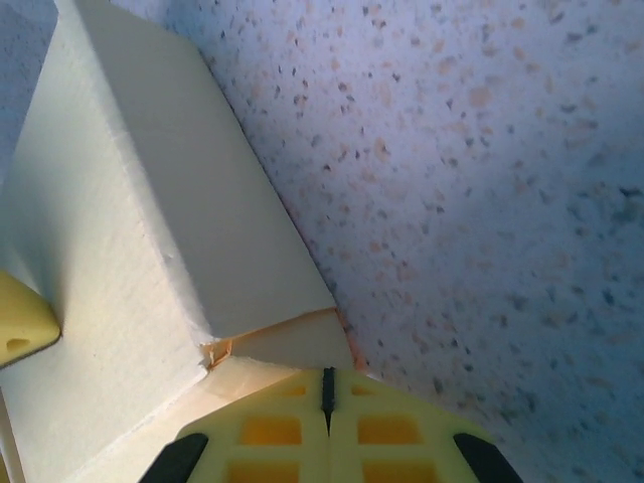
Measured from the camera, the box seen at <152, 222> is 8.6 centimeters away.
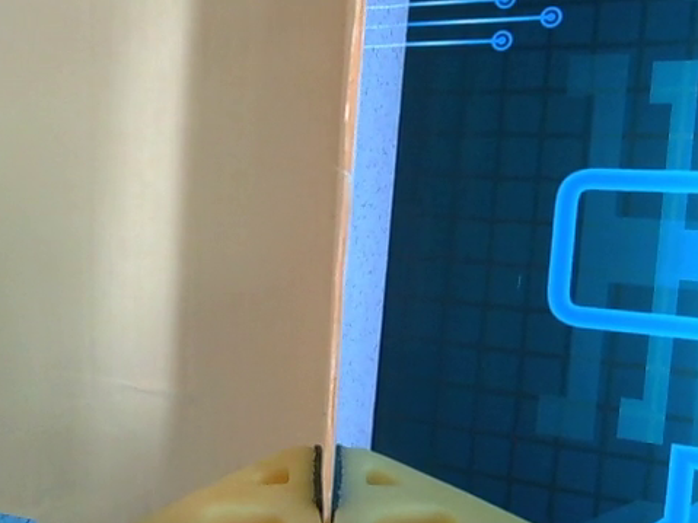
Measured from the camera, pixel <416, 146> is 52.8 centimeters away.
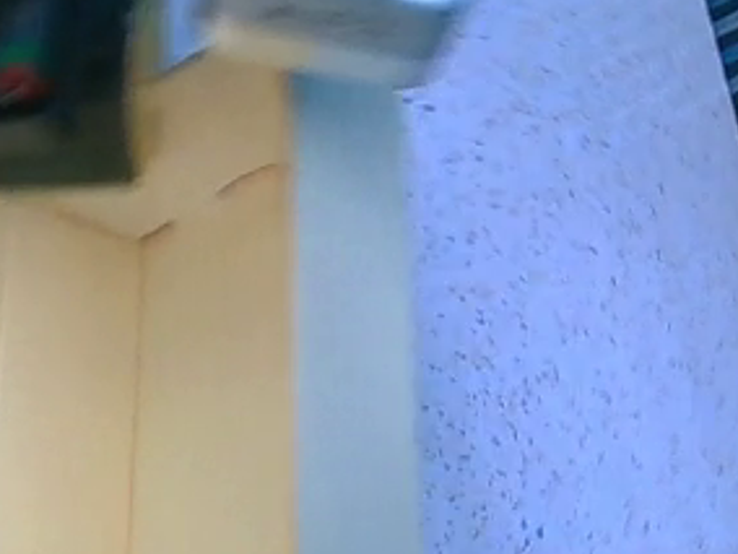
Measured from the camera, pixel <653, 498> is 42.6 centimeters away.
